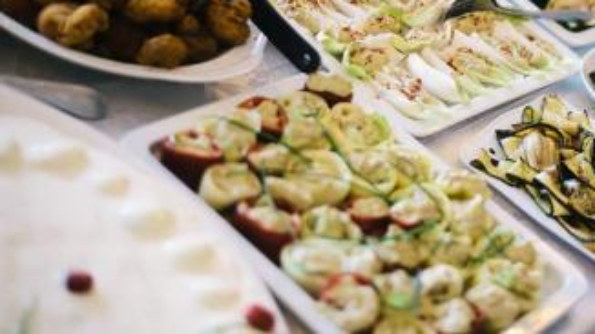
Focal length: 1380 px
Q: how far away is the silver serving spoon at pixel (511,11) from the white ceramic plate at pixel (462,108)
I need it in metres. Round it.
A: roughly 0.19 metres
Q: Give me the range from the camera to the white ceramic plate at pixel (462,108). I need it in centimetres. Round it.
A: roughly 130 centimetres
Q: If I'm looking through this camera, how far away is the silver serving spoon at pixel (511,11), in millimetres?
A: roughly 1462 millimetres
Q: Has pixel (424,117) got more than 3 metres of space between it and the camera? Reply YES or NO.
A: NO
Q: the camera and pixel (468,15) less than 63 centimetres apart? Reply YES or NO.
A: NO
